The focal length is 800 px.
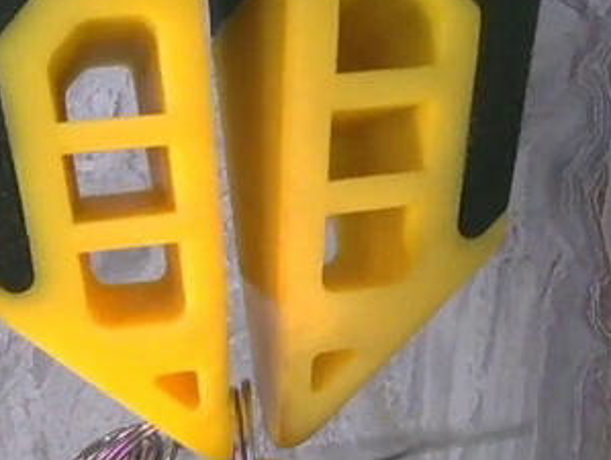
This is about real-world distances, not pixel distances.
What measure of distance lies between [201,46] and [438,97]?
2.6 centimetres

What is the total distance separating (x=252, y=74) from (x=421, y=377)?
20.7cm

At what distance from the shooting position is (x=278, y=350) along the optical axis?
0.306 ft

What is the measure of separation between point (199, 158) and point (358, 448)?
0.703 ft

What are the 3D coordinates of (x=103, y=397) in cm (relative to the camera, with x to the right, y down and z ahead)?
(-6.7, 5.6, 26.2)

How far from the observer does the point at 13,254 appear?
0.078m

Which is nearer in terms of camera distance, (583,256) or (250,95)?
(250,95)

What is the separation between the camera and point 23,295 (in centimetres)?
8.0

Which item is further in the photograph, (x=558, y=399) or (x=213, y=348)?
(x=558, y=399)

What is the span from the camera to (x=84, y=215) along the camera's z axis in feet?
0.261

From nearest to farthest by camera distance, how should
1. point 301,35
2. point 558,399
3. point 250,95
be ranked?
1. point 301,35
2. point 250,95
3. point 558,399

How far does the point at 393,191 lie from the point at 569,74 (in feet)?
0.878

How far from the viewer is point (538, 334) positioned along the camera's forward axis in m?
0.298

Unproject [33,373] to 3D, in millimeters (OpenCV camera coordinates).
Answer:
(-91, 48, 260)

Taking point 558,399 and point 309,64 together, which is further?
point 558,399

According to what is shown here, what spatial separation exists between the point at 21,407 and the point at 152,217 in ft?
0.663

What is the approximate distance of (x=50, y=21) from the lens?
0.070 m

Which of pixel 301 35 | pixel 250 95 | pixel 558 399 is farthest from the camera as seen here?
pixel 558 399

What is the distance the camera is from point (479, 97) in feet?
0.280

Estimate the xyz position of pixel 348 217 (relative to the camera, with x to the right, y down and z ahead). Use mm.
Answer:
(5, -2, 97)

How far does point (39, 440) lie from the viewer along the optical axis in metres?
0.255

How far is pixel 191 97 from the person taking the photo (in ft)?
0.249

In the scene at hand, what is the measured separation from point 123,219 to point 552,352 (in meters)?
0.247
